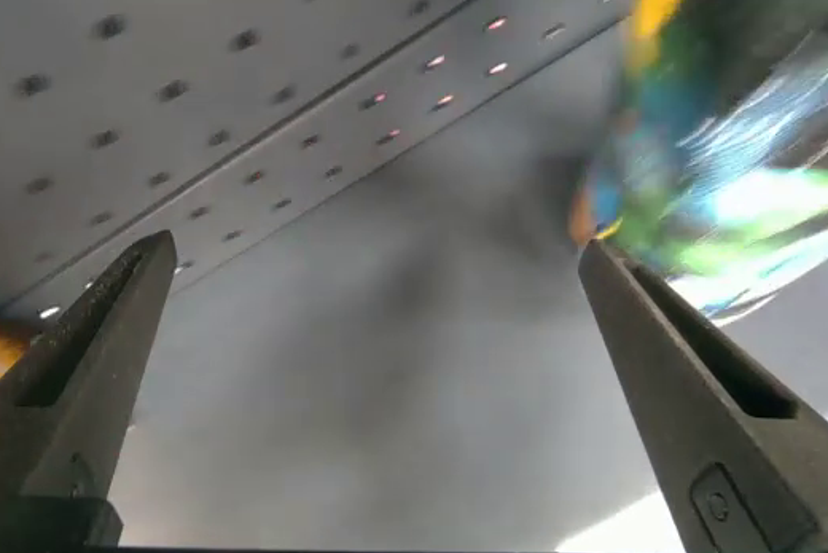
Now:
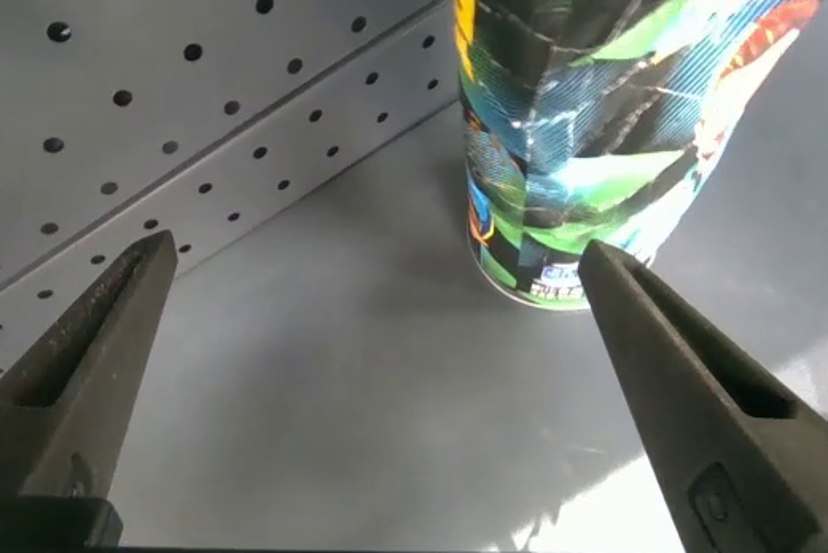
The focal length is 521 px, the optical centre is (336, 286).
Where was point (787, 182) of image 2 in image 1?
out of view
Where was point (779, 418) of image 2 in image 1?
on the gripper
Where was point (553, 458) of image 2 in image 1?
hidden
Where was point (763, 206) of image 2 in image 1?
out of view
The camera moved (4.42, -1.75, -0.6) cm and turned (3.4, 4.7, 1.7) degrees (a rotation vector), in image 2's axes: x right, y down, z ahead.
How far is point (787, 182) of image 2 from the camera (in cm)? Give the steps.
Same point in image 1: out of view, so can't triangulate
Estimated depth ~ 19.5 cm
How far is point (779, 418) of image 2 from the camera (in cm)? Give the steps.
Same point in image 1: it moves with the camera, so can't triangulate
Estimated depth ~ 8.0 cm
